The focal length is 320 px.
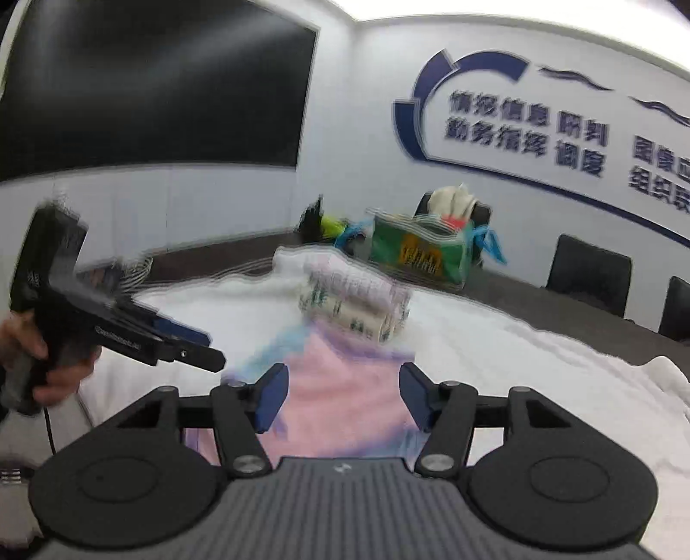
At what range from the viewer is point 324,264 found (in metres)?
0.52

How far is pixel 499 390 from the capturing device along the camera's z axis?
39.4cm

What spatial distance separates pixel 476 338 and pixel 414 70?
2830mm

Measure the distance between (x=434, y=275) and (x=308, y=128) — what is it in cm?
236.8

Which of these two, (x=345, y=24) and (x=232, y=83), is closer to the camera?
(x=232, y=83)

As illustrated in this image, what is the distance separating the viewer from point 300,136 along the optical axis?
2592 mm

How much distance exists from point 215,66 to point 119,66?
718mm

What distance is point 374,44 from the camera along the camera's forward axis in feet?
8.16

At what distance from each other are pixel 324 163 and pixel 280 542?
305.6 centimetres

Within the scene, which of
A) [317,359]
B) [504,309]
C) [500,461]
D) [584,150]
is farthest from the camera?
[584,150]

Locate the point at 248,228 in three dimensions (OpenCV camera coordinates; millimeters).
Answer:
(-784, -522, 2509)

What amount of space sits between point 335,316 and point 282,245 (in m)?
0.53

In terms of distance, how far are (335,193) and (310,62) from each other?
4.308 ft

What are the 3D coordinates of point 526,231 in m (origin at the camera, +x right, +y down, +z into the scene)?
(1.433, -0.481, 2.217)

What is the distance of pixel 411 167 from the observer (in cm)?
265.1

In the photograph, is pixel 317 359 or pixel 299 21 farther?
pixel 299 21

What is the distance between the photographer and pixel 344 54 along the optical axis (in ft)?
8.32

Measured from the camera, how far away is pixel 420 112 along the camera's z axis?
8.134 feet

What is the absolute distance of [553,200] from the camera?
2037 millimetres

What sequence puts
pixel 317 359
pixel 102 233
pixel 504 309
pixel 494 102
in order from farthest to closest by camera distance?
1. pixel 494 102
2. pixel 102 233
3. pixel 504 309
4. pixel 317 359

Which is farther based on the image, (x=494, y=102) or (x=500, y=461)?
(x=494, y=102)

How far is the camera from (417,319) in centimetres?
58.0

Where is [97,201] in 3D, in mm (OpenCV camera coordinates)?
(-1457, -534, 1433)
